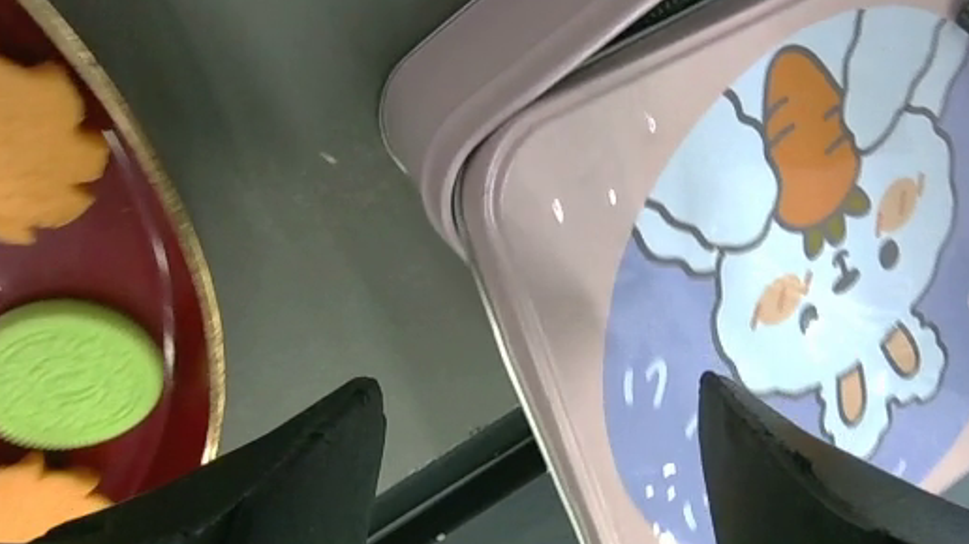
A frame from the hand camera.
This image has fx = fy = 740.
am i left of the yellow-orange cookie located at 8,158 no
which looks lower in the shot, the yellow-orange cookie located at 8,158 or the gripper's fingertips The gripper's fingertips are lower in the shot.
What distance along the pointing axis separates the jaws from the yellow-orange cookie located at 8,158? Roughly 37 millimetres ahead of the tips.
